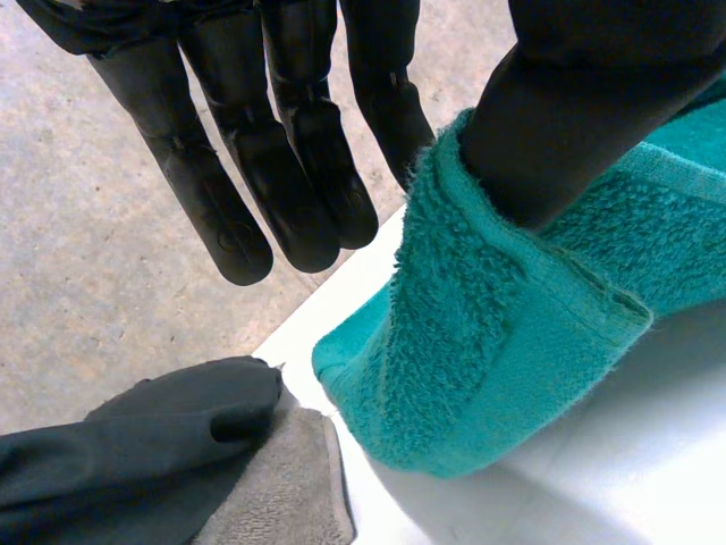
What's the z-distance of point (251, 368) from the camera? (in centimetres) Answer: around 39.9 cm
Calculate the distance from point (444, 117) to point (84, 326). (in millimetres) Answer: around 687 mm
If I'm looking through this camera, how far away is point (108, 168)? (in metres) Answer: around 0.596 m
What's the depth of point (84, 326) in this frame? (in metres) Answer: around 0.592 m
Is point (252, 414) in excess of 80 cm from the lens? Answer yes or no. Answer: no
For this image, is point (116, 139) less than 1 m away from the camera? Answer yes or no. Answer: yes
